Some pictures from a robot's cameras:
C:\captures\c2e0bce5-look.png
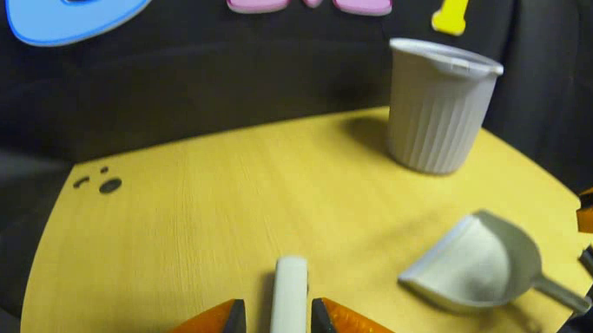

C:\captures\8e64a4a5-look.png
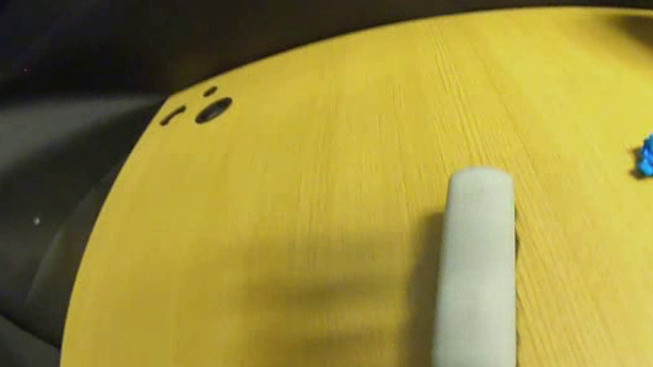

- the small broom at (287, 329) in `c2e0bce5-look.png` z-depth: 16.9 cm
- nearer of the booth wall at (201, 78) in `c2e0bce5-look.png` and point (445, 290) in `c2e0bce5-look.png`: point (445, 290) in `c2e0bce5-look.png`
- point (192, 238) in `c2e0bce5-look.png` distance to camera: 33.4 cm
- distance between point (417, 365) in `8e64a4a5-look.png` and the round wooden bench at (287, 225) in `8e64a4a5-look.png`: 16.2 cm
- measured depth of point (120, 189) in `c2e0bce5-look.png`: 40.4 cm
